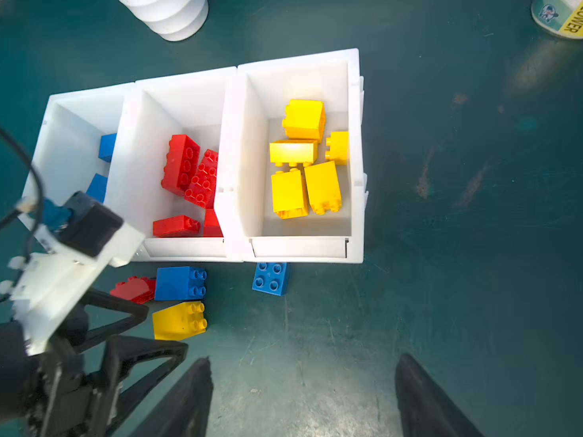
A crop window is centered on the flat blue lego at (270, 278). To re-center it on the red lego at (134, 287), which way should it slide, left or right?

Left

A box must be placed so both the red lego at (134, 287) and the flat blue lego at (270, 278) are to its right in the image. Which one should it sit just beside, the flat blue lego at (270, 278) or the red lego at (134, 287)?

The red lego

